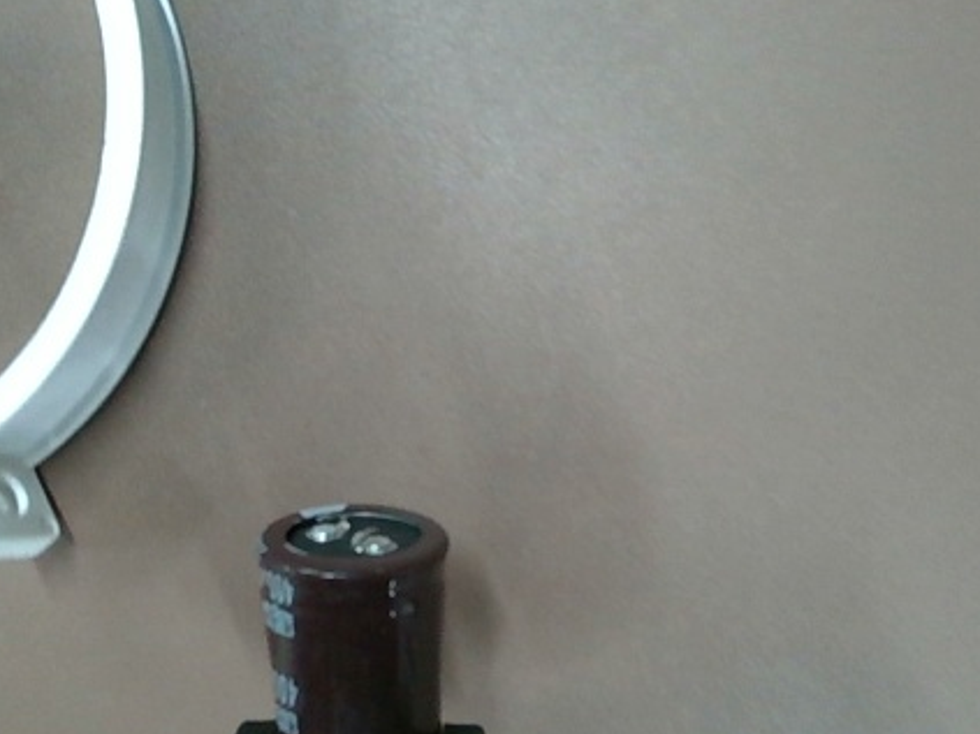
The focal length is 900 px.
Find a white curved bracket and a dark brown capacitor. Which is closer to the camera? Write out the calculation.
White curved bracket: at (110, 251), depth ≈ 16.9 cm
Dark brown capacitor: at (353, 702), depth ≈ 13.4 cm
Depths: 13.4 < 16.9
Closer: dark brown capacitor
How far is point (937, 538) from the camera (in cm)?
17.0
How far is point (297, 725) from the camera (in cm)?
13.7
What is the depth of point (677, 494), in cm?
17.8
